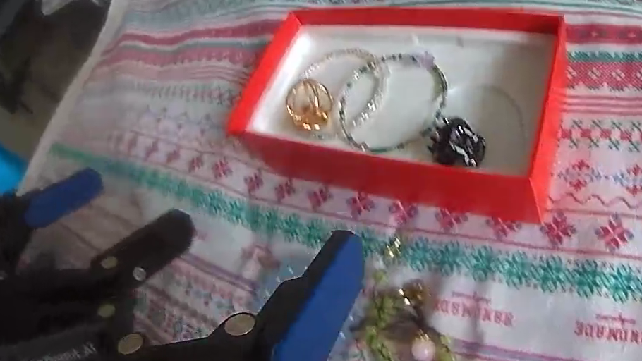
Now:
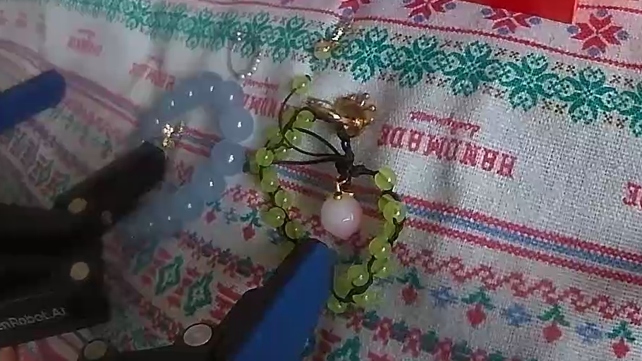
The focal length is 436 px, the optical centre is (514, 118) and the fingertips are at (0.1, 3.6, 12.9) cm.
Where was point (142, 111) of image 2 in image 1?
[256, 284]
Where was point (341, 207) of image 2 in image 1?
[422, 345]
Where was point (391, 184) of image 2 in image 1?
[444, 332]
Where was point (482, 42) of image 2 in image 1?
[487, 246]
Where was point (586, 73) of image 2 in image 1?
[550, 260]
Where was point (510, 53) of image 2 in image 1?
[504, 252]
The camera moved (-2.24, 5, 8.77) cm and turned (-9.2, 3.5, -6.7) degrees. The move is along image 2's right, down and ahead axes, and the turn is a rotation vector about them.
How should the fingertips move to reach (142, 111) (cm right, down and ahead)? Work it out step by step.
Same point in image 1: (256, 284)
Lens distortion: too large to triangulate
Estimated depth ≈ 12.7 cm
Right of the camera ≈ -14.9 cm
Down from the camera ≈ -0.3 cm
Offset = (right, down, depth) - fingertips = (-14.9, -0.3, 12.7) - (0.1, 3.6, 12.9) = (-15.0, -3.9, -0.2) cm
Would closing now pinch that exact spot? no
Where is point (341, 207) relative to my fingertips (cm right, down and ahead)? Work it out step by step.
Same point in image 1: (422, 345)
Lens distortion: too large to triangulate
Estimated depth ≈ 11.2 cm
Right of the camera ≈ -4.8 cm
Down from the camera ≈ 2.5 cm
Offset = (right, down, depth) - fingertips = (-4.8, 2.5, 11.2) - (0.1, 3.6, 12.9) = (-4.9, -1.1, -1.7) cm
Would closing now pinch that exact spot? maybe
